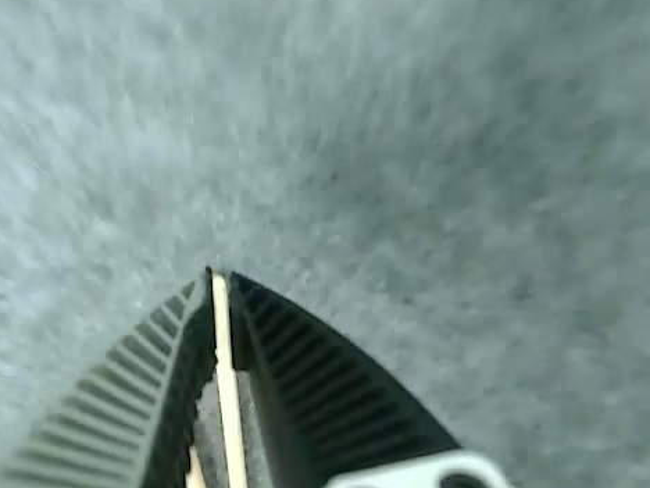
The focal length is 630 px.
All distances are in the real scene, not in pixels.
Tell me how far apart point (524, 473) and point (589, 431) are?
24 millimetres

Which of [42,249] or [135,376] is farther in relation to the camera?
[42,249]

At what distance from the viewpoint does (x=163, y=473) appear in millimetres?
88

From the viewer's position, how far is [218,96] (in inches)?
5.38

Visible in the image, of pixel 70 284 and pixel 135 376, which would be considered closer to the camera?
pixel 135 376

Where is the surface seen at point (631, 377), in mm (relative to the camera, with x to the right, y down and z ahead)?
(87, 38, 192)

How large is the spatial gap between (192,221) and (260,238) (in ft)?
0.059

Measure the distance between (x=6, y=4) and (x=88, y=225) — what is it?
54 mm

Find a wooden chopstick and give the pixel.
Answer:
(228,392)

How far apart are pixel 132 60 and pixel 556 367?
143mm

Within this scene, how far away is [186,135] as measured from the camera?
0.141 metres

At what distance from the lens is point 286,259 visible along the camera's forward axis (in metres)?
0.165

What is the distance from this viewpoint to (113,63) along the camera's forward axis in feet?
0.422

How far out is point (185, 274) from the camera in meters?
0.163

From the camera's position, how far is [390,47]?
137mm

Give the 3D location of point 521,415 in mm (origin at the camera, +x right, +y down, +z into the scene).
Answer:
(57, 50, 196)

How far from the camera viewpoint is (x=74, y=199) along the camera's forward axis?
0.147m

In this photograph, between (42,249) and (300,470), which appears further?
(42,249)
